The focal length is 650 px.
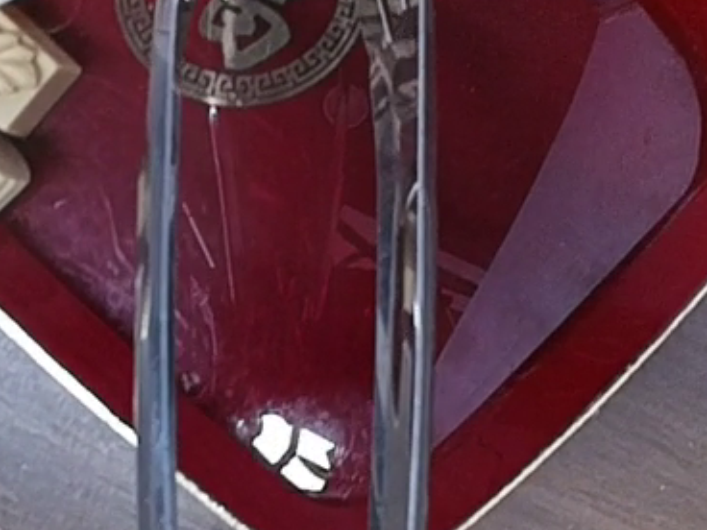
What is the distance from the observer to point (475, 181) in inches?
5.72

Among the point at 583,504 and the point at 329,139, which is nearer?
the point at 329,139

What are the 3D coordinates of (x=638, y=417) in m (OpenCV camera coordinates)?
(0.078, 0.040, 0.163)

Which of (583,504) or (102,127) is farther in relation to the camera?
(583,504)

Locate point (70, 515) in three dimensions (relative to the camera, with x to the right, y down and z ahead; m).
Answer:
(-0.072, 0.065, 0.149)

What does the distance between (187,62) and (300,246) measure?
0.047 m

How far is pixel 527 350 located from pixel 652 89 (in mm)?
72

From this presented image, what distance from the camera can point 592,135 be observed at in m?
0.147

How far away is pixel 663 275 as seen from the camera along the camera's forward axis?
145mm

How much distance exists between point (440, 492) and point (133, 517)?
7.8 cm

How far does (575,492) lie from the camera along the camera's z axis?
0.541 feet

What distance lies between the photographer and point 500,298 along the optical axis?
0.151 meters

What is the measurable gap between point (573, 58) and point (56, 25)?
11.7cm

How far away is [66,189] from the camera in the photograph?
0.435ft

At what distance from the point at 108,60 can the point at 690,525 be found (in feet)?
0.672

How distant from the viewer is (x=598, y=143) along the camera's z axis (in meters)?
0.148

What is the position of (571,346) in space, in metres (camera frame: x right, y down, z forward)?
(0.053, 0.019, 0.151)

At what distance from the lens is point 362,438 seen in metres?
0.154

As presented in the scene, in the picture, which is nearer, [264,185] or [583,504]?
[264,185]

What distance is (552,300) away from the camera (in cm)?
15.3

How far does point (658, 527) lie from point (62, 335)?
0.173 metres
